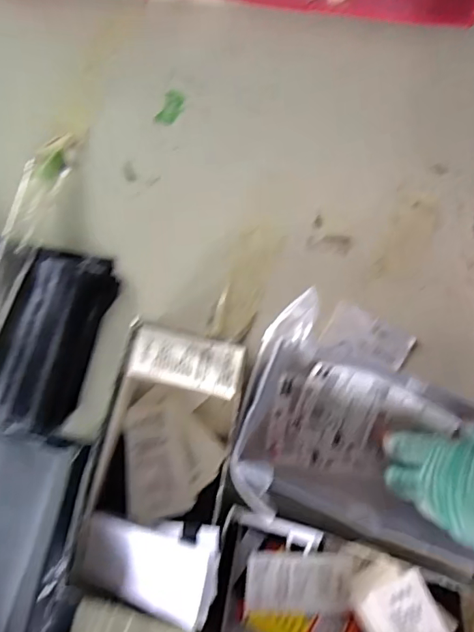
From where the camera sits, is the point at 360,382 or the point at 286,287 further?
the point at 286,287

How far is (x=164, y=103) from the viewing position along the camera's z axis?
0.503 meters

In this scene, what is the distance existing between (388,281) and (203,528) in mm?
274

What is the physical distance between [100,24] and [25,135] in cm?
14.8

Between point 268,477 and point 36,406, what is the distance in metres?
0.212

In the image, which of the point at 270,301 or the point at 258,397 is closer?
the point at 258,397

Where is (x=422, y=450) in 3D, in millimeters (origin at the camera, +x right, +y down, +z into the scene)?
(140, 100, 380)

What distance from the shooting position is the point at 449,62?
0.499 m

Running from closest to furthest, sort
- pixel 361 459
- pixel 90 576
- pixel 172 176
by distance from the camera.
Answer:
1. pixel 90 576
2. pixel 361 459
3. pixel 172 176

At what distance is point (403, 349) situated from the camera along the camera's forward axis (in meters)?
0.458

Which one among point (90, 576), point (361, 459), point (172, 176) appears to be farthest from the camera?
point (172, 176)

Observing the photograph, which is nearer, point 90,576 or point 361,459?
point 90,576

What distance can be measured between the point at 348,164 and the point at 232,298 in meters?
0.185

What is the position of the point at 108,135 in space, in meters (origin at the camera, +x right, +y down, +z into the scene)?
(-0.137, -0.194, 0.502)

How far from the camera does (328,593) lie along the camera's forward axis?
41.3 centimetres

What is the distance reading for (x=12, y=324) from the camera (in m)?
0.455

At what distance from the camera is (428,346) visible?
17.99 inches

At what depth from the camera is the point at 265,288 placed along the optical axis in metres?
0.475

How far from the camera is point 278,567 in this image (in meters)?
0.403

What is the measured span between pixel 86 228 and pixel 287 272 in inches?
8.12

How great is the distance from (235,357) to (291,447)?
0.097 m

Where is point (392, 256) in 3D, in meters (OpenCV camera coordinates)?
(0.155, -0.061, 0.477)

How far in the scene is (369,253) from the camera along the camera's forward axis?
47.7cm
